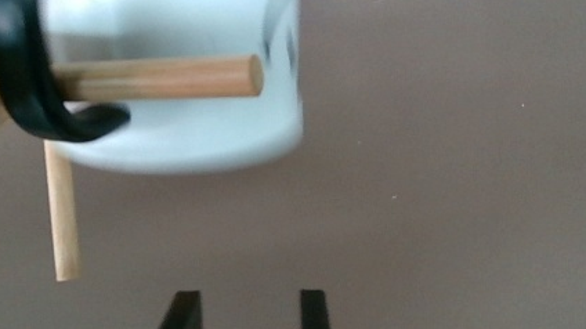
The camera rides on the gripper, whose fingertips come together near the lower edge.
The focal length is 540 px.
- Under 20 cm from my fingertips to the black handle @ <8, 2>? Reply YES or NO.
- YES
